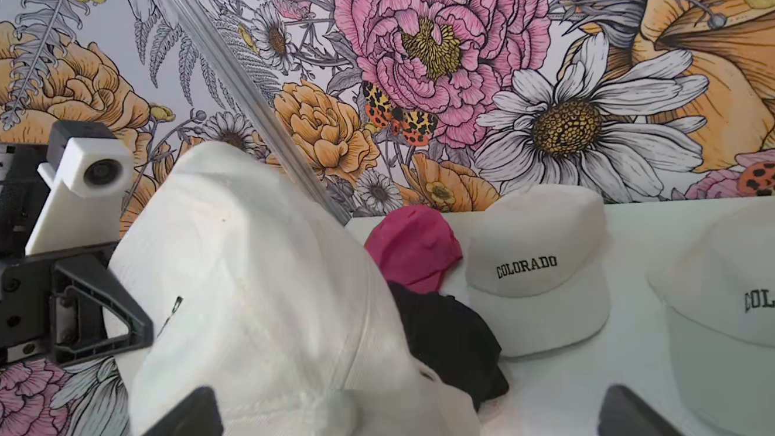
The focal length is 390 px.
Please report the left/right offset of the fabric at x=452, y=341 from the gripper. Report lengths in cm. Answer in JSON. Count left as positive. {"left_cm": -4.3}
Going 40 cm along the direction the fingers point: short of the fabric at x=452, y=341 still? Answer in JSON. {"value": false}
